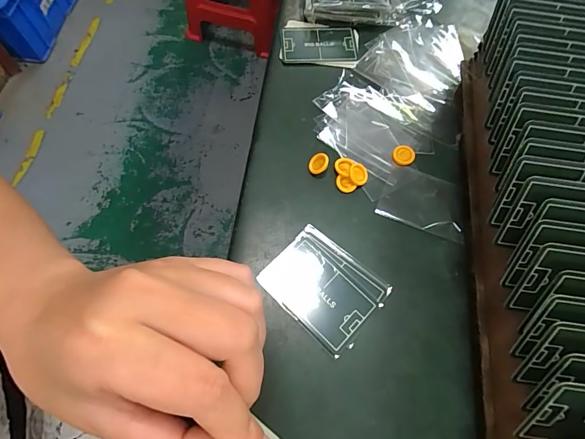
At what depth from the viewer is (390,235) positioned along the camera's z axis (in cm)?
31.4

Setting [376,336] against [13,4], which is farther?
[13,4]

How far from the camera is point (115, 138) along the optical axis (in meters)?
1.260

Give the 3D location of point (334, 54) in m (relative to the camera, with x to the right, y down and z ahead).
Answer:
(0.048, -0.186, 0.397)

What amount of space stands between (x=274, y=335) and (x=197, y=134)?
109.8cm

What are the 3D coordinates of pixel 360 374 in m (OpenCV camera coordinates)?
(0.051, 0.116, 0.266)

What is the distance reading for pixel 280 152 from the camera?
0.344m

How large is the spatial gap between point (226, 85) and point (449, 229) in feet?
4.115

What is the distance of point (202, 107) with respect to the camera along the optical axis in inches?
52.12

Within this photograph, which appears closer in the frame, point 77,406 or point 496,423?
point 77,406

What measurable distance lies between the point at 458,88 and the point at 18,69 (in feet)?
5.374

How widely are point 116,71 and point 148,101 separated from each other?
217 millimetres

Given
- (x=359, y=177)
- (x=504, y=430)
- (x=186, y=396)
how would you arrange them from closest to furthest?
(x=186, y=396), (x=504, y=430), (x=359, y=177)

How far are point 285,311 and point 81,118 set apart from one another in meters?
1.339

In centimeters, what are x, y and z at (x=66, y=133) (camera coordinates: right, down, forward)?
(-79.0, -30.4, 126.1)

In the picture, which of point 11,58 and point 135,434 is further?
point 11,58

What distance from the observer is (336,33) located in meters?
0.404

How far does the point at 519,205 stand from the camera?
21.7 cm

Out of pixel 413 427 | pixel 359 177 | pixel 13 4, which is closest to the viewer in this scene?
pixel 413 427

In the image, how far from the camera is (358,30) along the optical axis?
0.402 metres

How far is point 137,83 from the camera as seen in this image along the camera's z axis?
136.7 cm

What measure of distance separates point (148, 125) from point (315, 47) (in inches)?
40.91

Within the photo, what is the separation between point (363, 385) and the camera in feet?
0.864
